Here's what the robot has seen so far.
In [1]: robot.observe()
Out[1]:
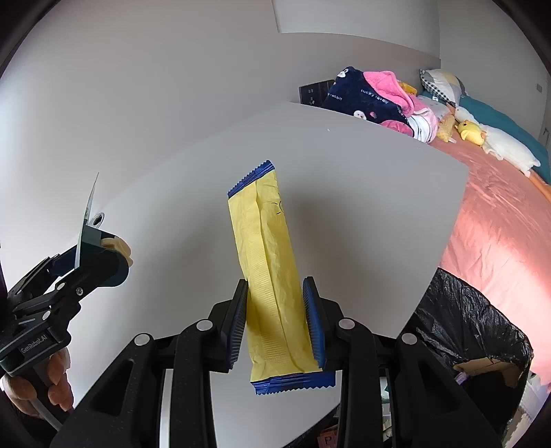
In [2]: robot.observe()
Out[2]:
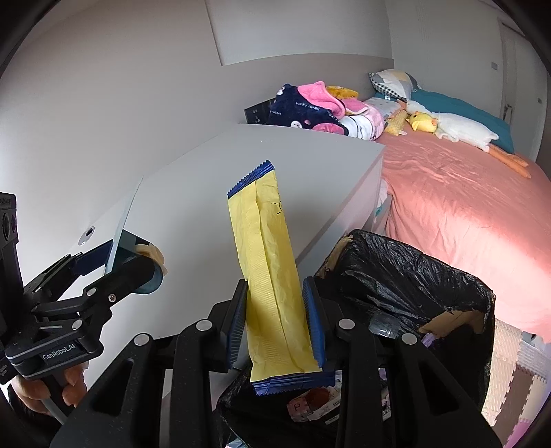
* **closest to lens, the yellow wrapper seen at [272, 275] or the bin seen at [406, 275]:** The yellow wrapper.
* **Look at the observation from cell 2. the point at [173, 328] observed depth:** 199 mm.
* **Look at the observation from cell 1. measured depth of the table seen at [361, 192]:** 251 mm.
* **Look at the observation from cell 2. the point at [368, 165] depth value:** 344 mm.
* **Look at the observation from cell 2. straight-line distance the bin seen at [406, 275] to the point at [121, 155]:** 700 mm.
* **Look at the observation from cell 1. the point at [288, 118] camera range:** 439 mm.
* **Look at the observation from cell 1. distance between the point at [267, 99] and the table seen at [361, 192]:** 404 mm.
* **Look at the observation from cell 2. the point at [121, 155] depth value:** 414 mm.
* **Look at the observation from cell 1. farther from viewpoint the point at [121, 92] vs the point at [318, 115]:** The point at [318, 115].
